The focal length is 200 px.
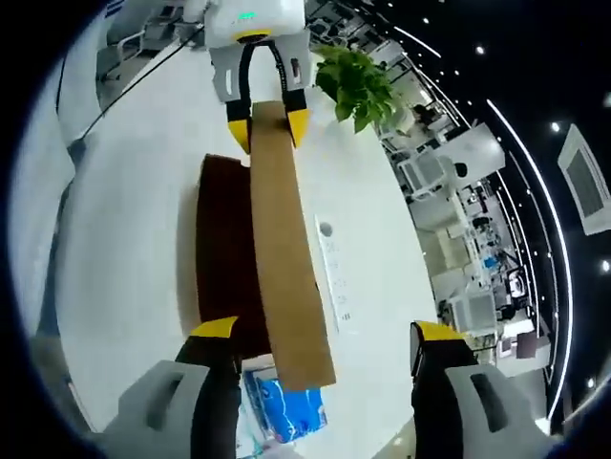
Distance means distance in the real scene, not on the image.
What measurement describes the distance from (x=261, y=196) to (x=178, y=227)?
223 mm

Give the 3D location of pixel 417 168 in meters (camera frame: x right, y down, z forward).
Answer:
(1.224, -0.797, 2.197)

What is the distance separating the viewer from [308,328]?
0.397ft

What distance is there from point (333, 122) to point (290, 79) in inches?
27.35

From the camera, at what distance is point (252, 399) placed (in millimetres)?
234

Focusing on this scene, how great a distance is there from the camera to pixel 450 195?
2353 millimetres

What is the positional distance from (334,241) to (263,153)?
0.349 m

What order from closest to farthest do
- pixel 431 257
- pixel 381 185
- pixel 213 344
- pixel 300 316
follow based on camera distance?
pixel 213 344
pixel 300 316
pixel 381 185
pixel 431 257

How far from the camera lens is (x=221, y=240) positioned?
23.4cm

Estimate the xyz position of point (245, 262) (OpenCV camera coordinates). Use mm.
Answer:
(-93, 37, 243)

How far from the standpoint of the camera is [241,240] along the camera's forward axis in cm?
25.0

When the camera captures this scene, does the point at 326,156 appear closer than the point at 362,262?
No

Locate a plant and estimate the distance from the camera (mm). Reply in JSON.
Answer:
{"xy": [361, 84], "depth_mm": 485}

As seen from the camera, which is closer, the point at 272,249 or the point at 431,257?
the point at 272,249

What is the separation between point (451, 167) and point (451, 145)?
2.866 meters

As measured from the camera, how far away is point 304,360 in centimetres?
11.2

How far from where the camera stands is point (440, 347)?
0.225ft

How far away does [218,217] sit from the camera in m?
0.241
